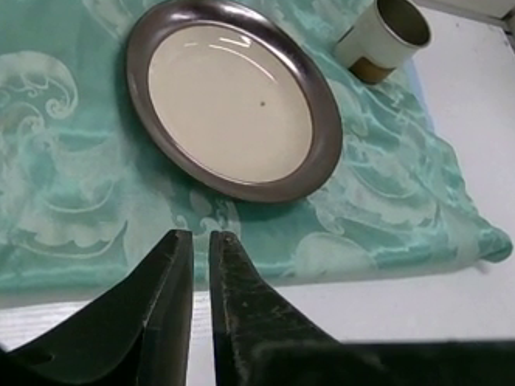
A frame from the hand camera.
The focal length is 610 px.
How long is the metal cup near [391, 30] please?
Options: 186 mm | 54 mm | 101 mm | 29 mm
101 mm
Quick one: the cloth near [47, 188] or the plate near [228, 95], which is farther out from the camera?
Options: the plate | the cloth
the plate
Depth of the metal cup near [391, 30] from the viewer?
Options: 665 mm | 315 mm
665 mm
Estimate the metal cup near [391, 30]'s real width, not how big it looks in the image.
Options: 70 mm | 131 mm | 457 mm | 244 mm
70 mm
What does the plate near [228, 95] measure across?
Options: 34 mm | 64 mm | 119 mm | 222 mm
222 mm
